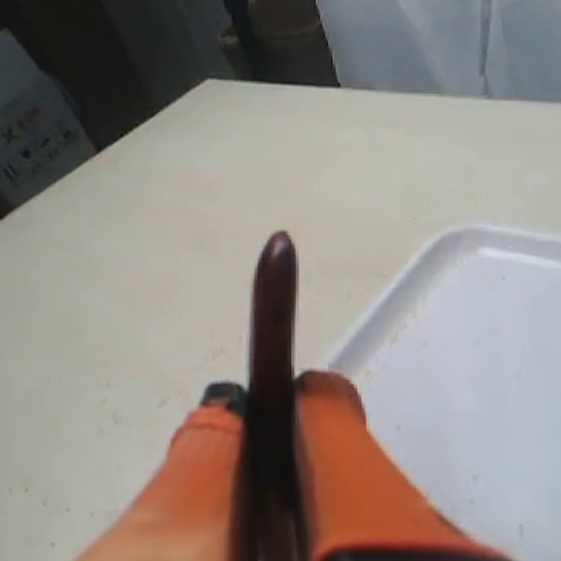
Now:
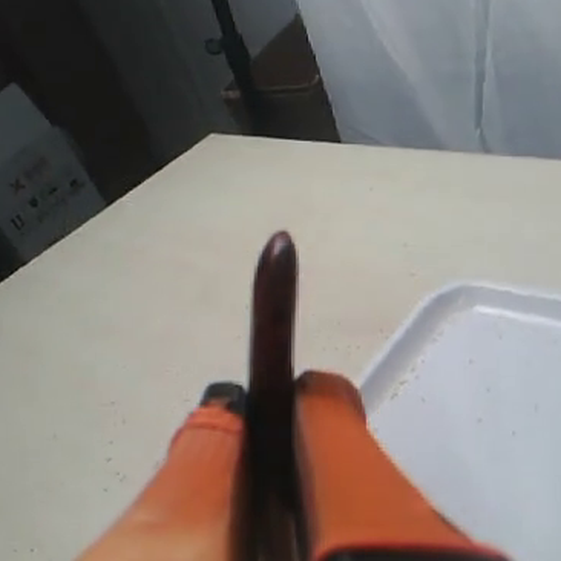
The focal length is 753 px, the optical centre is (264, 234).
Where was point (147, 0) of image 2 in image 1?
out of view
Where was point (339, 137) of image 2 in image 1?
[338, 81]
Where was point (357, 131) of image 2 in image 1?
[358, 75]
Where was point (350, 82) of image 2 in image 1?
[351, 27]
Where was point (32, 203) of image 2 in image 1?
[25, 153]
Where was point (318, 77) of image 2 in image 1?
[318, 22]
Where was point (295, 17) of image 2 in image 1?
out of view
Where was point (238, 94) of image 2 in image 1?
[236, 39]
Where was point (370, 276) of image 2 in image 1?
[370, 221]
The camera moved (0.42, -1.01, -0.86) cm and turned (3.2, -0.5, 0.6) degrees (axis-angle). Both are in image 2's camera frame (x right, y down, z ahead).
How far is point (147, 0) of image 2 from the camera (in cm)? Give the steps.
In image 1: out of view, so can't triangulate
Depth ≈ 153.0 cm
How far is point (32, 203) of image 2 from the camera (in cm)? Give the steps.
In image 1: (25, 153)
Lens distortion: small
With the camera's turn undone = (25, 153) rotated by (-3.2, 0.5, -0.6) degrees = (33, 198)
Disparity in y = 198 − 203 = -5 px, too small to triangulate
Depth ≈ 145.6 cm
